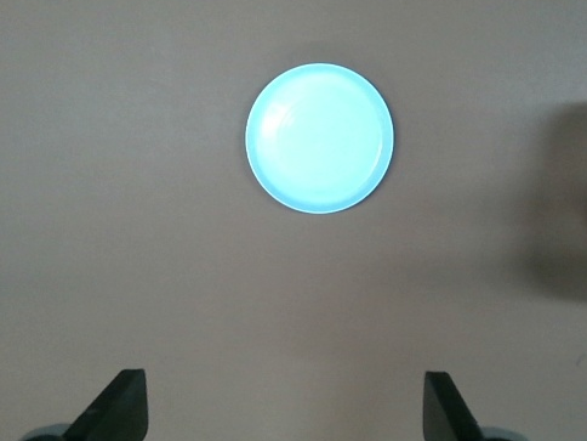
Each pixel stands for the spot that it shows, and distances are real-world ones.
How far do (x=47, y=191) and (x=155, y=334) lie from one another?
24.5cm

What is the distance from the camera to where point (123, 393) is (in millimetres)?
135

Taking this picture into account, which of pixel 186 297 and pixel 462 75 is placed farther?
pixel 186 297

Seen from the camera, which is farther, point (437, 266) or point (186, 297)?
point (186, 297)

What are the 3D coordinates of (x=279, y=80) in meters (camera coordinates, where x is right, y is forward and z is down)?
(-0.017, 0.586, -0.174)

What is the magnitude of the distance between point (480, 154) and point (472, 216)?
0.263ft

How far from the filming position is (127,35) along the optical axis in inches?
23.99

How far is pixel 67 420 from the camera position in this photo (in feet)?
2.299

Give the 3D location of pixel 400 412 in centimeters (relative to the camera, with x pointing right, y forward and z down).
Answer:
(15.1, 65.0, 26.9)

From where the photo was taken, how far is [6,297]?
26.75 inches

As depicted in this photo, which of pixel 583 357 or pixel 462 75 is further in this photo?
pixel 583 357

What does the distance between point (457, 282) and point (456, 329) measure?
6.6 centimetres

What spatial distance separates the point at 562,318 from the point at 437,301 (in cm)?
16.9

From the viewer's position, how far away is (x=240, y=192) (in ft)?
2.055

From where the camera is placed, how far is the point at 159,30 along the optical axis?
1.984ft

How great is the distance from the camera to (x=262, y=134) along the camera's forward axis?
602mm

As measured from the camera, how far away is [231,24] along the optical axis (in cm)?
59.5

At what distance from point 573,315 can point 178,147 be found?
569mm

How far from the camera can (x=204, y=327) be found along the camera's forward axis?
659 millimetres

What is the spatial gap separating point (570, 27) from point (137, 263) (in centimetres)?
63.4

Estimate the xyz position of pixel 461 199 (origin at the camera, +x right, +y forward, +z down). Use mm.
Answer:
(218, 600, -27)
